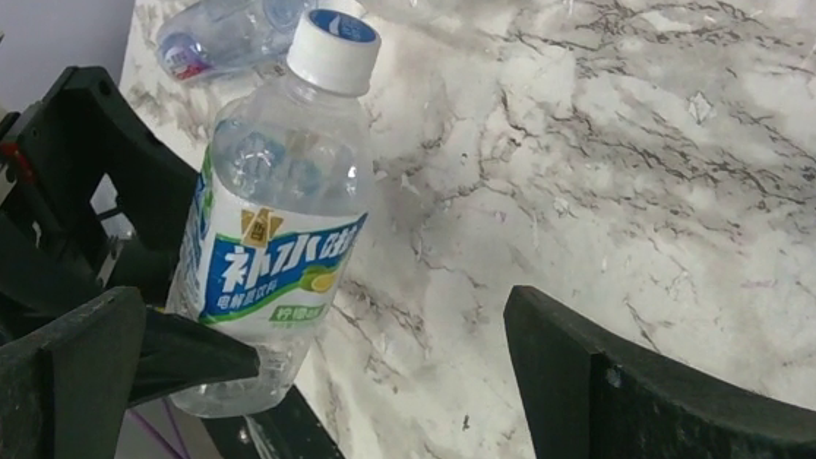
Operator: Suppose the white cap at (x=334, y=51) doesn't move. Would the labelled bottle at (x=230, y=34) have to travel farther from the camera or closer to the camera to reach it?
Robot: closer
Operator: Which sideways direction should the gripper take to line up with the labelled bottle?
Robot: left
